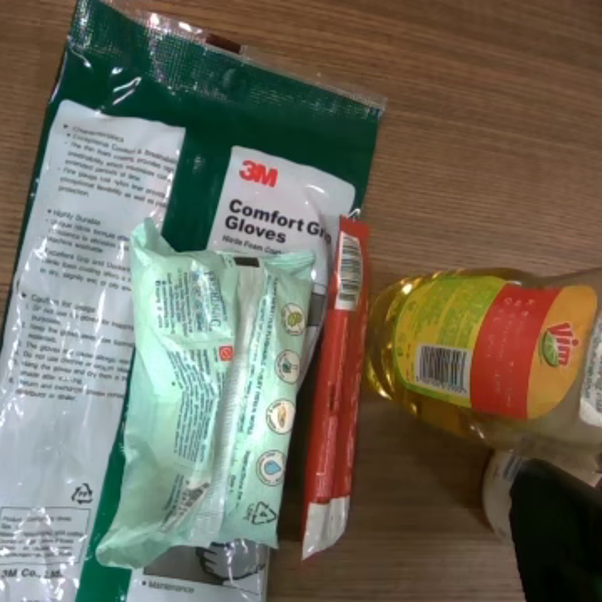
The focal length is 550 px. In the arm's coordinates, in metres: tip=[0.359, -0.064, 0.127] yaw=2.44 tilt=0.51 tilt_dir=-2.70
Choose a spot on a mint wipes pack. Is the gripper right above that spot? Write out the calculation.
Mint wipes pack: at (203, 402)
Where the gripper would land: (161, 396)
Offset right in the image: about 0.014 m
Offset up in the image: about -0.001 m
Image right, in the arm's axes = (cos(yaw), sin(yaw)) = (cos(2.44), sin(2.44)) = (-0.764, 0.645)
Image up, in the arm's axes = (-sin(yaw), cos(yaw)) = (-0.645, -0.764)
Move = offset right * image right + offset up * image up = 0.014 * (-0.764, 0.645) + (-0.001) * (-0.645, -0.764) = (-0.010, 0.010) m
Goal = tip + move = (0.359, -0.064) + (-0.010, 0.010) = (0.349, -0.054) m
Length of the move = sqrt((-0.010)^2 + 0.010^2) = 0.014 m
Lined up (within 0.02 m)? 0.014 < 0.02, so yes
